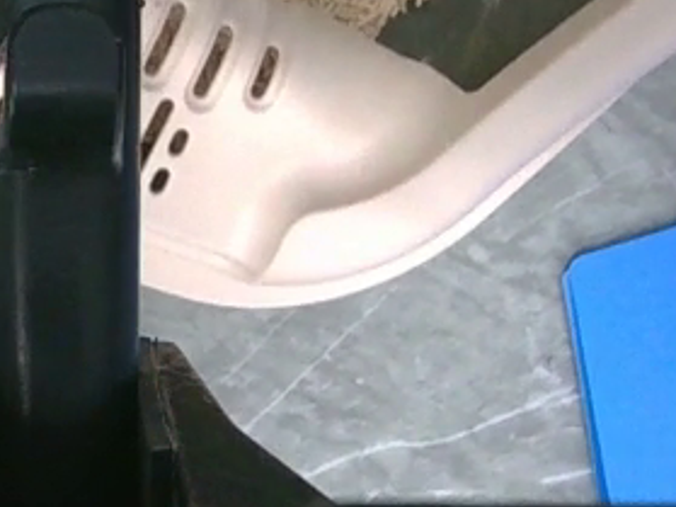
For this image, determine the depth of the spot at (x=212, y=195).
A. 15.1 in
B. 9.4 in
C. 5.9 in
B
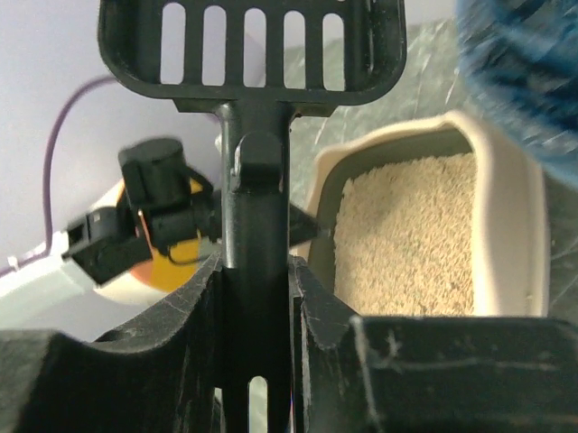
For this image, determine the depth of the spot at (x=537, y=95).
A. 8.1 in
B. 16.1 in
A
